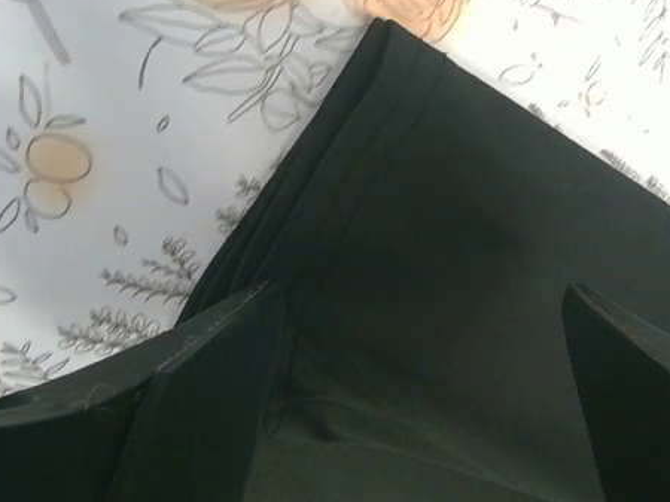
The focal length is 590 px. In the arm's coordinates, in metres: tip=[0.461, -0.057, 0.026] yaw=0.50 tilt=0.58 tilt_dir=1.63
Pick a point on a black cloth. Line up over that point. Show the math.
Black cloth: pixel (426, 225)
Spot straight below the gripper: (408, 279)
Offset right in the image ≈ 0.005 m
Offset up in the image ≈ 0.015 m
Image right, in the arm's axes = (cos(yaw), sin(yaw)) = (cos(0.50), sin(0.50)) = (0.878, 0.479)
Image up, in the arm's axes = (-sin(yaw), cos(yaw)) = (-0.479, 0.878)
Move = offset right × image right + offset up × image up = 0.005 × (0.878, 0.479) + 0.015 × (-0.479, 0.878) = (-0.003, 0.016) m
Target = tip + move = (0.461, -0.057) + (-0.003, 0.016) = (0.458, -0.041) m
Distance to move = √((-0.003)² + 0.016²) = 0.016 m
Lined up before moving (within 0.02 m)? 0.016 < 0.02, so yes
